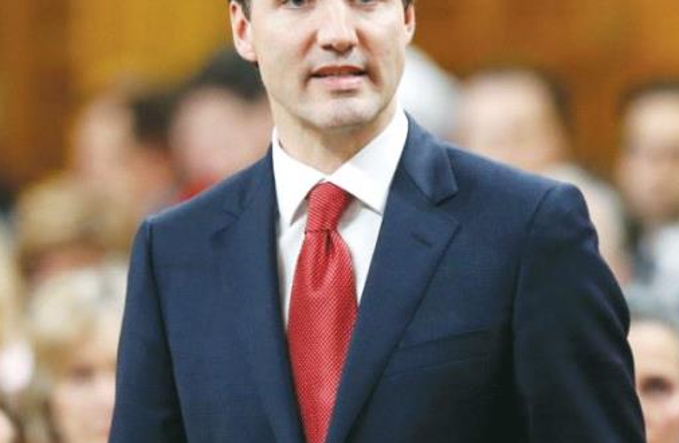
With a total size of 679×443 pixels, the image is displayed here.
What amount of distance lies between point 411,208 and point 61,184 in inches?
384

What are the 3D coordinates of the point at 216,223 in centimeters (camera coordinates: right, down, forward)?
(-15, 0, 559)

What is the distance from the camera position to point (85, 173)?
17734mm

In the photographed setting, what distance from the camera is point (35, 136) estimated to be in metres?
22.9

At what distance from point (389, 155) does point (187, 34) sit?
16.4 metres

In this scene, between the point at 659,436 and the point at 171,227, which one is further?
the point at 659,436

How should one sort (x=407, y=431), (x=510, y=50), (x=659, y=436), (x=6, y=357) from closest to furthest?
(x=407, y=431), (x=659, y=436), (x=6, y=357), (x=510, y=50)

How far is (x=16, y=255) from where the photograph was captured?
15.0 m

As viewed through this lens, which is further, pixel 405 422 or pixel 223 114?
pixel 223 114

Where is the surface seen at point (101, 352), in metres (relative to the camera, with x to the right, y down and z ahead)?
(-0.52, 0.29, 10.41)

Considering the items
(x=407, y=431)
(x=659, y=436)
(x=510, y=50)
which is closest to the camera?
(x=407, y=431)

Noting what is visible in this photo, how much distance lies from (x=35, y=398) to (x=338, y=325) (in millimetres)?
5621

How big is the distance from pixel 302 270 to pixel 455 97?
38.6ft

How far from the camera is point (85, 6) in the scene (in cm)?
2227

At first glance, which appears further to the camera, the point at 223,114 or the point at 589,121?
the point at 589,121

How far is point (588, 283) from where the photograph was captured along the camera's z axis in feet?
17.3

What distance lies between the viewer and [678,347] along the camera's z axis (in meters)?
9.04

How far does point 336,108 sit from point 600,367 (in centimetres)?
41

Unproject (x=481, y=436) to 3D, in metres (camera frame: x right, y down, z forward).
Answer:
(0.16, 0.24, 5.26)

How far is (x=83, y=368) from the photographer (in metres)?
10.3

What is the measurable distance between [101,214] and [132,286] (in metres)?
8.67

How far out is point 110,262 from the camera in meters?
13.8

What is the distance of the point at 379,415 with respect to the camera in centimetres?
523
